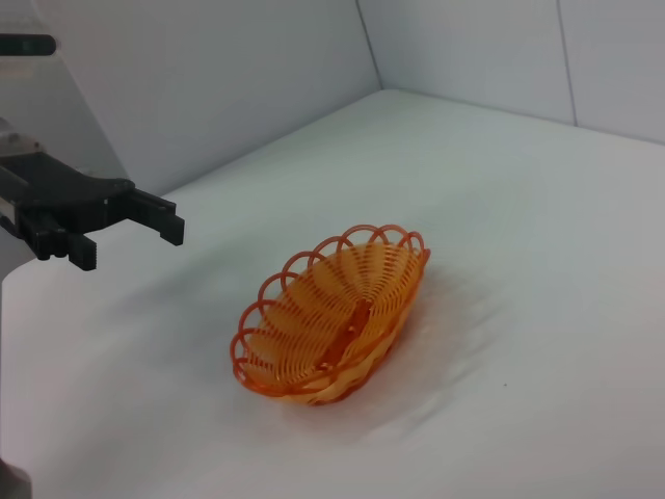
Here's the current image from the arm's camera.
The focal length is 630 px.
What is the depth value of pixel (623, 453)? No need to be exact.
Around 35 cm.
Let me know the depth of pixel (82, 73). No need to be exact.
87 cm from the camera.
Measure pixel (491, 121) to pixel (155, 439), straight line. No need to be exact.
Estimated: 53 cm.
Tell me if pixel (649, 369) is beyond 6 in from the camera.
yes
